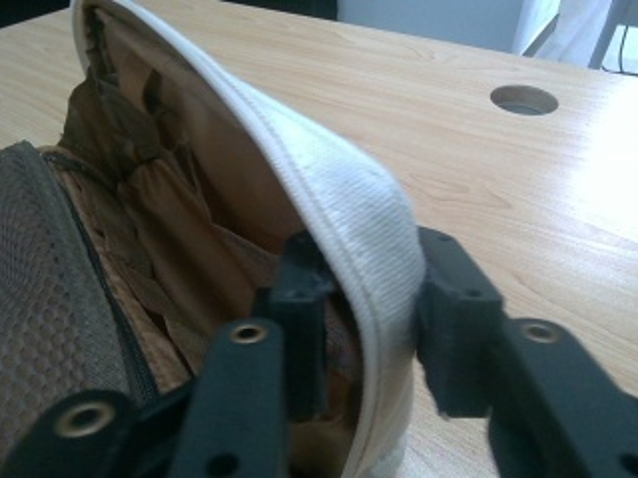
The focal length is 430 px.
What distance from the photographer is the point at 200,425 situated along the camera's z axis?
52 millimetres

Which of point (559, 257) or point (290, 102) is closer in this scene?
point (559, 257)

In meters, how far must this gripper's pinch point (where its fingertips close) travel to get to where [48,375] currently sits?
0.087

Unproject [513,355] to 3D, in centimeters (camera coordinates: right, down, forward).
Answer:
(2.9, 1.7, 6.3)

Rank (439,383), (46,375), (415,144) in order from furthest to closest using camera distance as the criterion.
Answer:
(415,144) > (46,375) > (439,383)

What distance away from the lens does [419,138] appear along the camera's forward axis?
0.962 feet

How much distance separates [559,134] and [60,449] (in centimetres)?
32.2

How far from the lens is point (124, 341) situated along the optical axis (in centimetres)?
12.0

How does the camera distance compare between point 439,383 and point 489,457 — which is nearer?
point 439,383

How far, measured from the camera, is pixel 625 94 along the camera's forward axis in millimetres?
325

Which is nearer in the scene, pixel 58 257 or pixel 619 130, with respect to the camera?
pixel 58 257

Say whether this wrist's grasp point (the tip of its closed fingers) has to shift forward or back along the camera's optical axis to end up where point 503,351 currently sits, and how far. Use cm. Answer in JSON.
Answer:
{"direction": "back", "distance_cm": 4.6}

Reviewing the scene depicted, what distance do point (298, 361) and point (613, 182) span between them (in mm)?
255

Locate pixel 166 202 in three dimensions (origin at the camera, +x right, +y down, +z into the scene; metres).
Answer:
(-0.079, -0.019, 0.226)

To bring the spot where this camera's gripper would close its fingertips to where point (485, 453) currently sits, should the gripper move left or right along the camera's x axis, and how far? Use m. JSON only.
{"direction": "right", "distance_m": 0.046}

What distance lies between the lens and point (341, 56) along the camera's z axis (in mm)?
399

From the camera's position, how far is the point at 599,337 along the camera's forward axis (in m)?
0.177

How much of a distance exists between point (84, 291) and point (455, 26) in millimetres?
1725

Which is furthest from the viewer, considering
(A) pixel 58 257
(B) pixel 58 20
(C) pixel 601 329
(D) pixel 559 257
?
(B) pixel 58 20

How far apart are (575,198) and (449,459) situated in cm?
16.9

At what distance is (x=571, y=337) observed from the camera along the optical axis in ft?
0.217

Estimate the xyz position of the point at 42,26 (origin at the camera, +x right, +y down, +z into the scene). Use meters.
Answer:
(-0.314, -0.242, 0.498)

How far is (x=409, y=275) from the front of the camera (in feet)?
0.263

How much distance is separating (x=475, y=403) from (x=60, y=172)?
187 millimetres

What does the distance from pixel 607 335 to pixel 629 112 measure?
0.692 feet

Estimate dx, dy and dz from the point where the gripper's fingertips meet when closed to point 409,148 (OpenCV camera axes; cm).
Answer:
(4.8, -6.6, 17.2)

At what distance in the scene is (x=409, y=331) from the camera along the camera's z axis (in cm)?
8.1
